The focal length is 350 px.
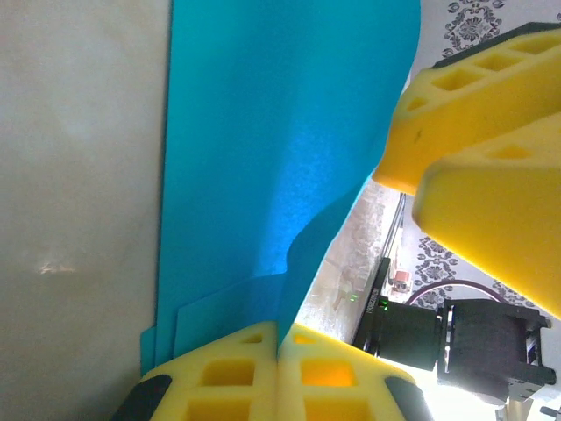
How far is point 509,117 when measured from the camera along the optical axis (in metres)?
0.089

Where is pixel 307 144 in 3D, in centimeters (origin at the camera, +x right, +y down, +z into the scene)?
(1.0, -2.1, 10.3)

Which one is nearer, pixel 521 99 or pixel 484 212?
pixel 484 212

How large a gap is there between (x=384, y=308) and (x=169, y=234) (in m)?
0.336

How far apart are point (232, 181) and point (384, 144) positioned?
3.9 centimetres

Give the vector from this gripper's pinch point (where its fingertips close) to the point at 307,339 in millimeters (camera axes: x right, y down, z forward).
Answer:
(7, -5, -14)

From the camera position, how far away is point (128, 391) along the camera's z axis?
0.068m

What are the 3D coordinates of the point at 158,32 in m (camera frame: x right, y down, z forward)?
(-0.022, -0.034, 0.064)

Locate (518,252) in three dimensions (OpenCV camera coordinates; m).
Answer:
(0.045, 0.007, 0.062)

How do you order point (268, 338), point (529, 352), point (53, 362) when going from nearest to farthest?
point (53, 362) < point (268, 338) < point (529, 352)

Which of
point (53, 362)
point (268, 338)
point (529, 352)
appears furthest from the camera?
point (529, 352)

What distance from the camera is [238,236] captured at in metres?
0.092

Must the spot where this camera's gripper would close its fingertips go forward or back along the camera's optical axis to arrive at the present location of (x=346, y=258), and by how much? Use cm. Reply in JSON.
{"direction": "forward", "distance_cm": 14.7}

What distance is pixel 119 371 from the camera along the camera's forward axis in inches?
2.57

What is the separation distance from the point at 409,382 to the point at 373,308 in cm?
30.9

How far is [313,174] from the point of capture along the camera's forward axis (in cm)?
10.6

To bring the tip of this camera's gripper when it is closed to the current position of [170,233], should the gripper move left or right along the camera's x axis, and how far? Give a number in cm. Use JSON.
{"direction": "left", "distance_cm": 2.3}

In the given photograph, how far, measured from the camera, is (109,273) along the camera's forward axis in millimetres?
60

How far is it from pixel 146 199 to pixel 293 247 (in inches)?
2.08

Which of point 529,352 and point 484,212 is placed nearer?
point 484,212

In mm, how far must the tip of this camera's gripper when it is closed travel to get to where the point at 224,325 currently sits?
15

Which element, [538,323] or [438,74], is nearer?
[438,74]

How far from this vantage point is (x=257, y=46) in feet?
0.271

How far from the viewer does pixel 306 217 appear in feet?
0.354

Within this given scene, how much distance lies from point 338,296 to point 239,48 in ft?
0.614

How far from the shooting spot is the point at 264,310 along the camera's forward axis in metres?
0.103

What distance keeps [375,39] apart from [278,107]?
3.4 centimetres
